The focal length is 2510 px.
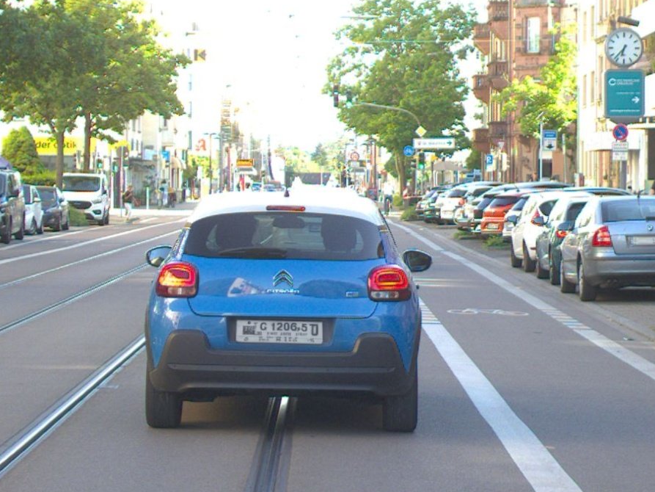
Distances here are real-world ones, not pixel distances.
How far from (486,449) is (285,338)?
1.38 metres

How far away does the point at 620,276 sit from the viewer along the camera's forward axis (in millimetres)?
34159

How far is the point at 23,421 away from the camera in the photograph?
1622 centimetres

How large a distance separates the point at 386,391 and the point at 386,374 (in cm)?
10

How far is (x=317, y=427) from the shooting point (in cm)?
1588

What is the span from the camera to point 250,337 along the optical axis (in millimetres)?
14529

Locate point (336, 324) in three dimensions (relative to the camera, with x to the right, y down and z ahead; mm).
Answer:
(52, 458, 14785)

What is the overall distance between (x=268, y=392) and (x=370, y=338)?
2.22 ft

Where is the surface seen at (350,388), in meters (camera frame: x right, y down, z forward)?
(0.14, 0.83, 14.77)

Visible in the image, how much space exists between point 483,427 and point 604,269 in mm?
18819

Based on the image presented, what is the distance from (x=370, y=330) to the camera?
14787 mm

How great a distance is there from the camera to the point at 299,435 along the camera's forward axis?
15733mm

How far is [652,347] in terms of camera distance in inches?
1010

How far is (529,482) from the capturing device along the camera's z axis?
1329cm

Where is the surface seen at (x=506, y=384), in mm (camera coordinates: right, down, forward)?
(1442, 1104, 20232)

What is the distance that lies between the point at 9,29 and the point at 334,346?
49.0 meters

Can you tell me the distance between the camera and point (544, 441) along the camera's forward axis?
51.2 feet
